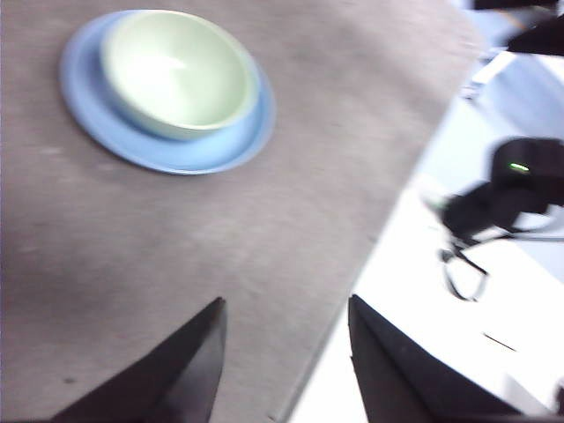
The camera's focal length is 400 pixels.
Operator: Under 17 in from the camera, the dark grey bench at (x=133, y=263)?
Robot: Yes.
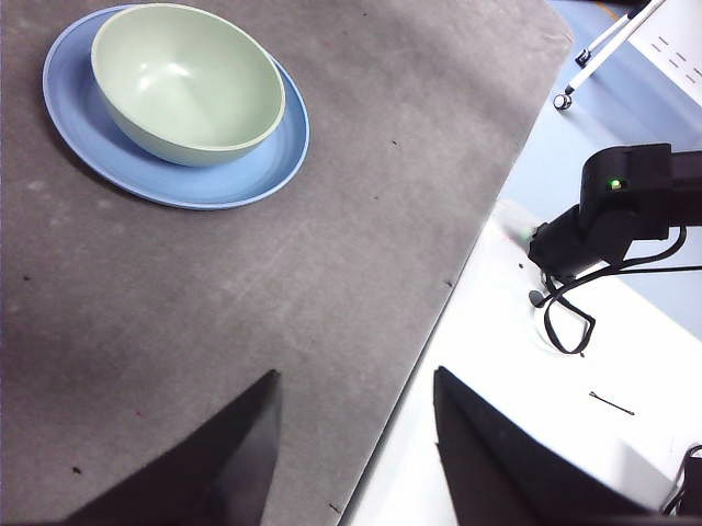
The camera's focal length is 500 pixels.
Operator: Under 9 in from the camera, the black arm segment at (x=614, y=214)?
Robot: No.
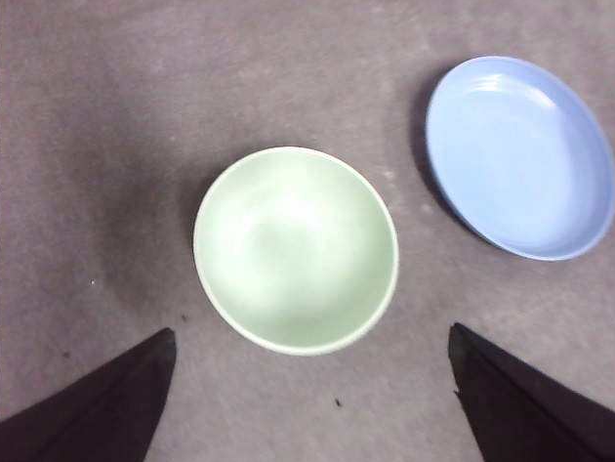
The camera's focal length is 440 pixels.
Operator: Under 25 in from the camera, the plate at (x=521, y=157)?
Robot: Yes.
